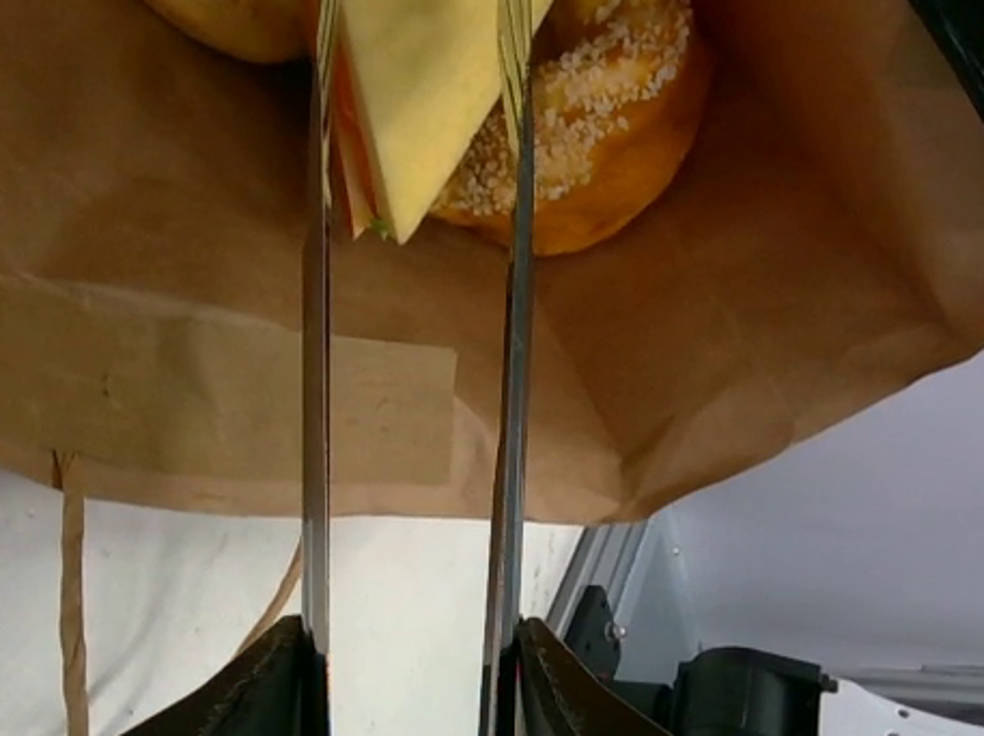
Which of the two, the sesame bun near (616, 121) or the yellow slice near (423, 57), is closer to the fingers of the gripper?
yellow slice
